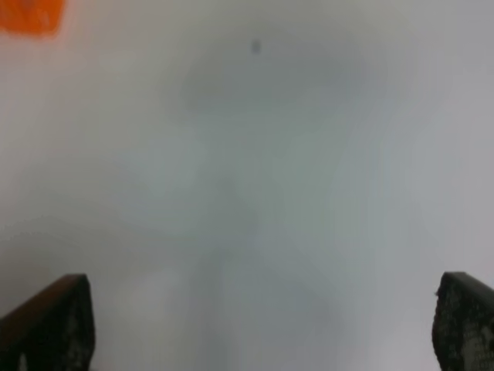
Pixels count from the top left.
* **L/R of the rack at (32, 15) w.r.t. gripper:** Left.
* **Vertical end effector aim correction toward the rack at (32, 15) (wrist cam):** Up.
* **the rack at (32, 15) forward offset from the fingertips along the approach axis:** 11.9 inches.
